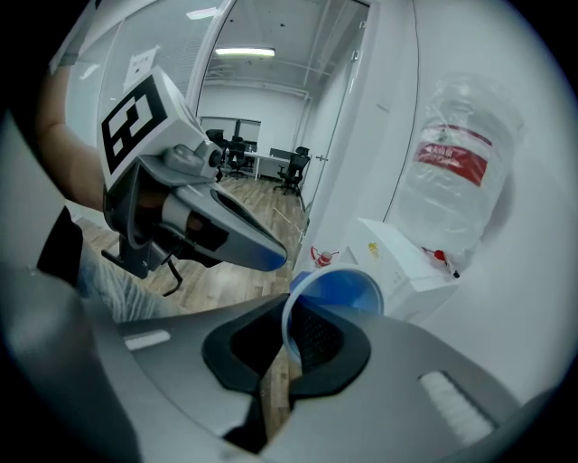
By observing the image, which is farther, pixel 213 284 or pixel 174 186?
pixel 213 284

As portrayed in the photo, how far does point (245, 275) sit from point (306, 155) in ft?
9.01

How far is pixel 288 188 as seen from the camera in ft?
11.01

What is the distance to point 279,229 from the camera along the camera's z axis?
6.041 ft

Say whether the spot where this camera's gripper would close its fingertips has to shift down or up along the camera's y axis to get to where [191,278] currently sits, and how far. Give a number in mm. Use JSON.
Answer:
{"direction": "down", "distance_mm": 323}

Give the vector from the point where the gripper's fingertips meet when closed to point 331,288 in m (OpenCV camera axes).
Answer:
(0.046, 0.002, 0.016)

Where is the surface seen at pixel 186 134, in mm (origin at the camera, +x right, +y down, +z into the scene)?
(-80, -74, 76)

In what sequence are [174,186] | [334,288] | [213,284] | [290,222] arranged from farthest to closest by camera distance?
1. [290,222]
2. [213,284]
3. [334,288]
4. [174,186]

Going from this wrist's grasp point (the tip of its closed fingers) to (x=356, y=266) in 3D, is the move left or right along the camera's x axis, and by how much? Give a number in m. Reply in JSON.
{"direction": "right", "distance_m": 0.058}

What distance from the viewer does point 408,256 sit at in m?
0.26

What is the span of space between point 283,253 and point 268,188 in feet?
11.40

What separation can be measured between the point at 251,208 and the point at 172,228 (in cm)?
222.7

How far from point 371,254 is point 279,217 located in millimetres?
1874

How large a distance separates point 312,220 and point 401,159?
24.64 inches

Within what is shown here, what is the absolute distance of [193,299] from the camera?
2.574ft

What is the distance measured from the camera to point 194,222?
3.15 inches

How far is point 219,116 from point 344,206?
470.0 centimetres

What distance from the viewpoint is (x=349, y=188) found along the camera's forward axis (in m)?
0.79

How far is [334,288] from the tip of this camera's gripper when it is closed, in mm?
51

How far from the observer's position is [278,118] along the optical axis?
3215 millimetres

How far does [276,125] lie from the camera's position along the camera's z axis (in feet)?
10.85

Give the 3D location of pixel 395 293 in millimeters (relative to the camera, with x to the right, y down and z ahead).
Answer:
(211, 127, 224)

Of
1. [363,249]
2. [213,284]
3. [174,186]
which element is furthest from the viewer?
[213,284]

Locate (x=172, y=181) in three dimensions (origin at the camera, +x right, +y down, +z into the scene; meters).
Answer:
(-0.074, -0.031, 0.066)

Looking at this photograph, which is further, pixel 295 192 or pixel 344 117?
pixel 295 192

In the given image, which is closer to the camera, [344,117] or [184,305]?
[344,117]

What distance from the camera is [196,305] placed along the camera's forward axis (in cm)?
76.1
